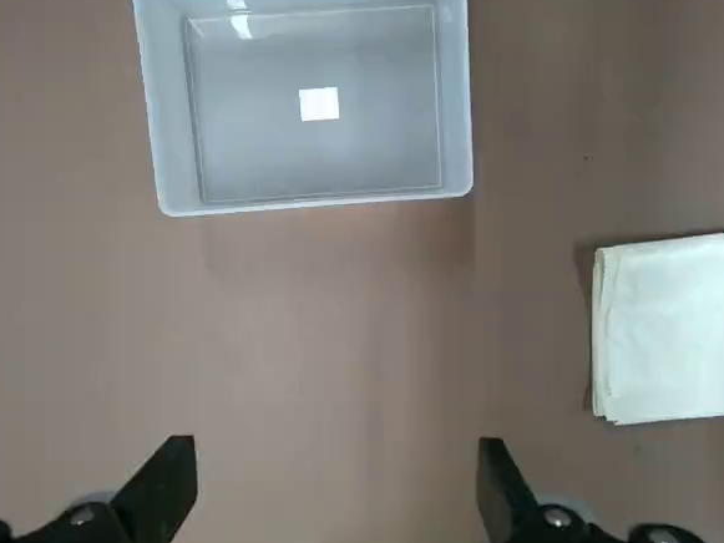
[request] At what distance from the camera does the spot at <526, 145> appear?
[reply] Somewhere near 0.589m.
[request] Guess how far the spot at <415, 314> is from the lens.
[reply] I'd say 0.611m.
[request] Kindly provide the distance between the spot at <77, 389> and the small white label at <319, 103>.
[reply] Estimated: 0.475m.
[request] I'd like the distance from the camera to the small white label at <319, 103>.
[reply] That's 0.583m.
[request] Is the camera more than 0.36m away from the spot at <555, 451>?
[reply] Yep.
[request] What distance is the spot at <77, 389> from the camera at?
[reply] Maybe 0.618m.
[request] Out of the spot at <158, 76> and the spot at <408, 192>, which is closer in?
[reply] The spot at <158, 76> is closer.
